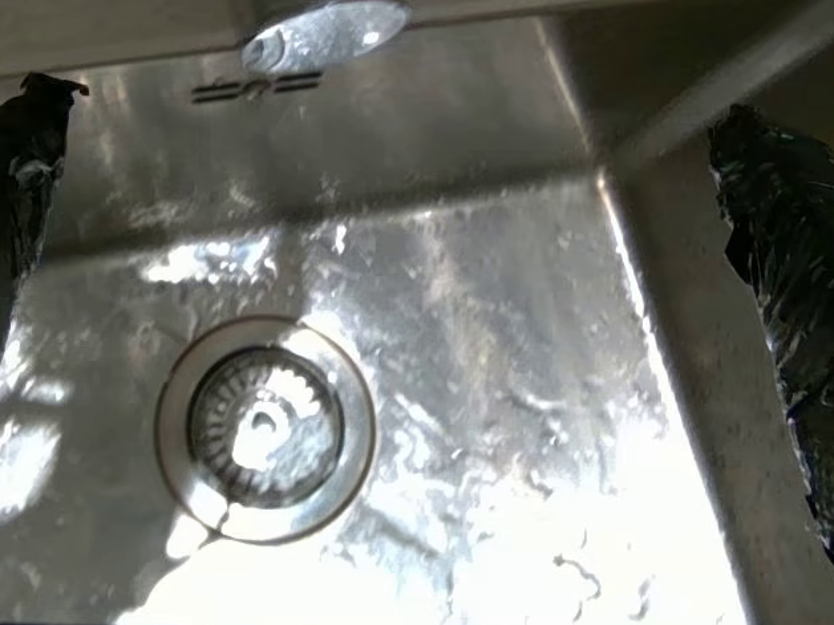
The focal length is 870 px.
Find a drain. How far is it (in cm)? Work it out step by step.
Position in the image: (264, 414)
Endpoints: (265, 319), (265, 542)
Apparent size = 542 - 319 = 223 px
Real size ≈ 11.3 cm
Distance from the camera = focal length × real size / apparent size = 870 × 11.3 / 223 = 44.1 cm
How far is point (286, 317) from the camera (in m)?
0.473
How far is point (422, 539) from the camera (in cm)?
44.7
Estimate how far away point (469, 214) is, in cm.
50.4
